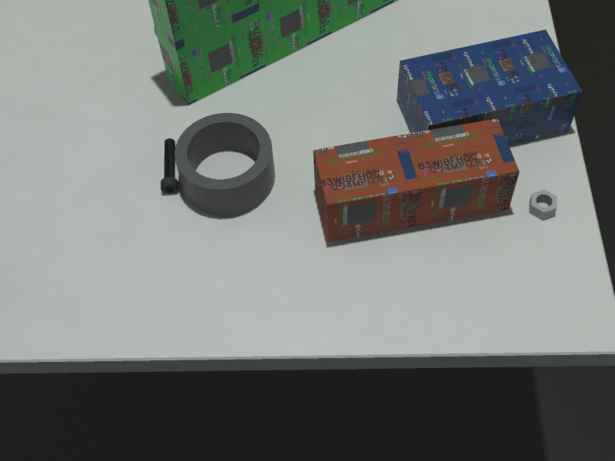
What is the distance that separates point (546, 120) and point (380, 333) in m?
0.302

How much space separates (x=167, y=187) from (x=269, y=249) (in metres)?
0.135

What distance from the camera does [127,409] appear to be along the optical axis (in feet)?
4.841

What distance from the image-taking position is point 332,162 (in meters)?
0.839

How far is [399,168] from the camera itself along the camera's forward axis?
83.2 cm

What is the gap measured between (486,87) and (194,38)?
31.5 cm

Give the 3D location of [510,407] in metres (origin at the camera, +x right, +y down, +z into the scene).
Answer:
(0.349, 0.304, 1.453)

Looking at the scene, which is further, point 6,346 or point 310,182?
point 310,182

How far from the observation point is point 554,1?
6.545ft

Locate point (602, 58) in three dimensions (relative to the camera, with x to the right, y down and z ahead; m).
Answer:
(0.659, -0.386, 1.891)

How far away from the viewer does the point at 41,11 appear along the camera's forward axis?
1073 millimetres

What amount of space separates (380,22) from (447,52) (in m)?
0.150

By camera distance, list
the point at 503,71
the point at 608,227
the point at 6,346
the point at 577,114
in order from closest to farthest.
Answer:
the point at 6,346, the point at 503,71, the point at 608,227, the point at 577,114

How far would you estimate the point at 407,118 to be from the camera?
3.078 feet

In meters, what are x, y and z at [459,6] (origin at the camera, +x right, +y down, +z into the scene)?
(0.189, -0.278, 1.051)

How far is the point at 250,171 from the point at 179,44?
16.4 cm

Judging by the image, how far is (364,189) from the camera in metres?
0.820

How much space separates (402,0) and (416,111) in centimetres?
23.1

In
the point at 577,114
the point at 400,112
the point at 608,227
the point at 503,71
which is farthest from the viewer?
the point at 577,114

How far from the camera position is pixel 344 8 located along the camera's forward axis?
1.012 metres

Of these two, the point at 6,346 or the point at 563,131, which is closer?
the point at 6,346

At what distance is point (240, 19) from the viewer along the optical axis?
0.926 metres
